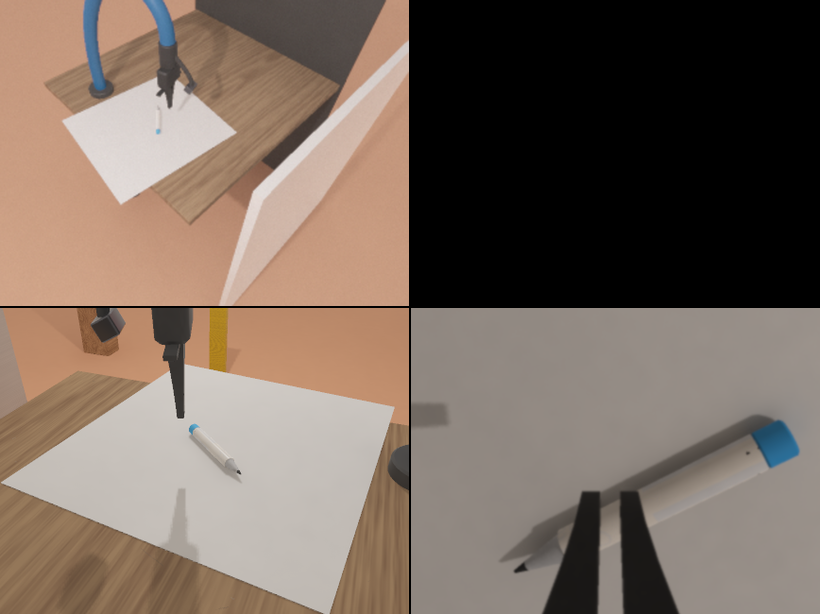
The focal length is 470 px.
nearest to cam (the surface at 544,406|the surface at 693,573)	surface at 544,406
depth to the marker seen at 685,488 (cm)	18.3
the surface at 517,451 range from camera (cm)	18.9
